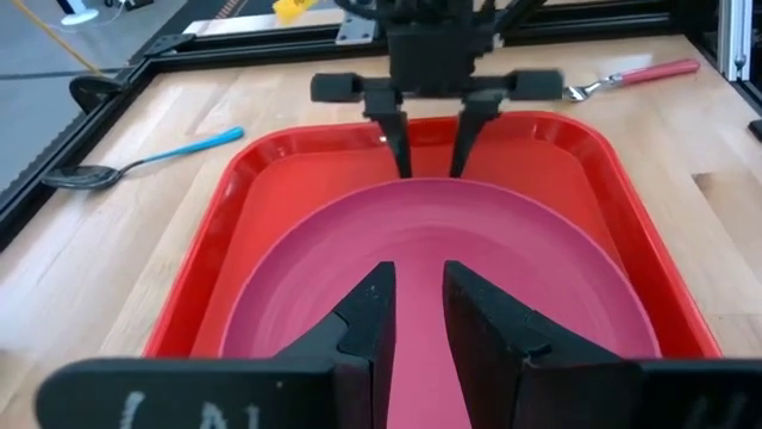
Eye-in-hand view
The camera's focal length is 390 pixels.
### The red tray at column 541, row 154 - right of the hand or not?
yes

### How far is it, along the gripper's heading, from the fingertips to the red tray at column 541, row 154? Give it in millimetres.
265

